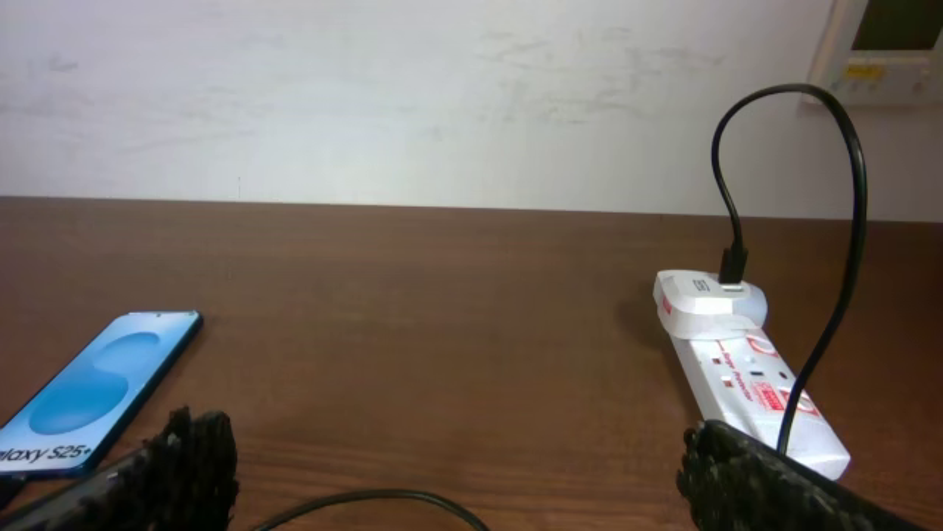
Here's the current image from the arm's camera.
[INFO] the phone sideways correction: left by 25.6 cm
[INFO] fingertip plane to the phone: 15.2 cm
